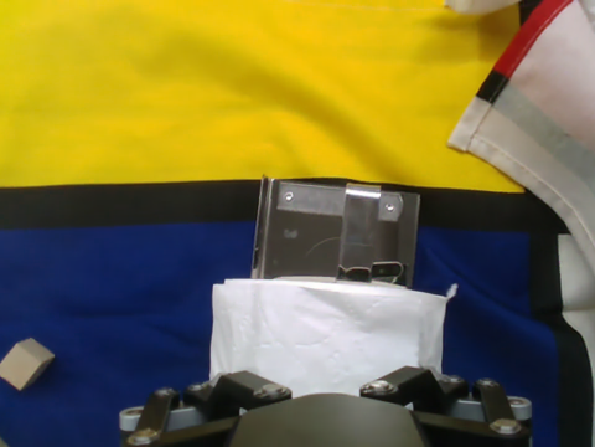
Prompt: Looking at this photo, what's the depth of point (542,70)?
a. 12.4 inches
b. 18.2 inches
c. 8.5 inches
d. 5.8 inches
Response: a

Prompt: Where along the depth axis is point (562,129), counting from the camera?
a. 21.4 inches
b. 4.4 inches
c. 7.5 inches
d. 12.6 inches
Response: d

Prompt: So how far away from us is point (20,229) in this picture?
a. 14.0 inches
b. 6.5 inches
c. 3.0 inches
d. 1.4 inches
Response: a

Prompt: How far back from the lens is point (269,214)?
a. 14.0 inches
b. 20.5 inches
c. 6.6 inches
d. 9.6 inches
Response: a

Prompt: Estimate the camera's range to point (293,243).
a. 13.9 inches
b. 9.1 inches
c. 6.0 inches
Response: a

Prompt: the depth at point (258,270)?
a. 9.4 inches
b. 13.9 inches
Response: b

